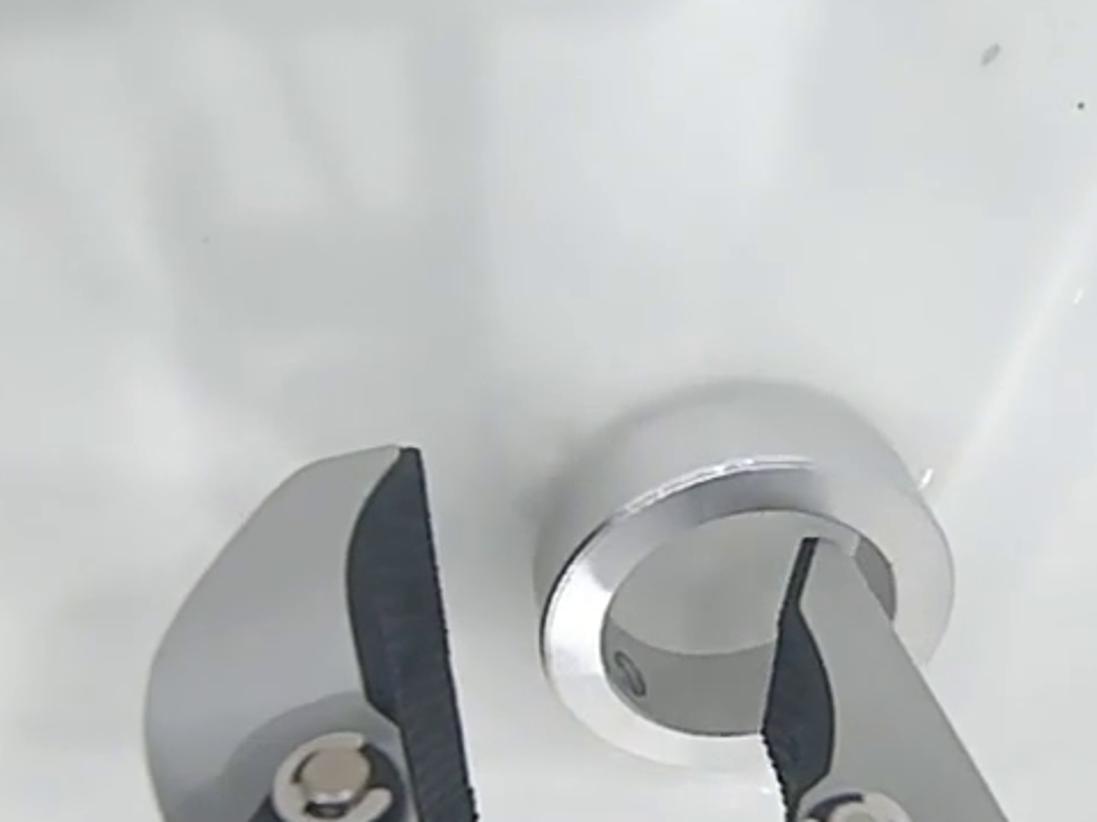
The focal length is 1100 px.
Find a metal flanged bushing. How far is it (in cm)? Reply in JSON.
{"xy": [673, 533], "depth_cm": 12.4}
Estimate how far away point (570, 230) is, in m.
0.115
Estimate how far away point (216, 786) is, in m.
0.096
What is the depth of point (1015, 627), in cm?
16.1
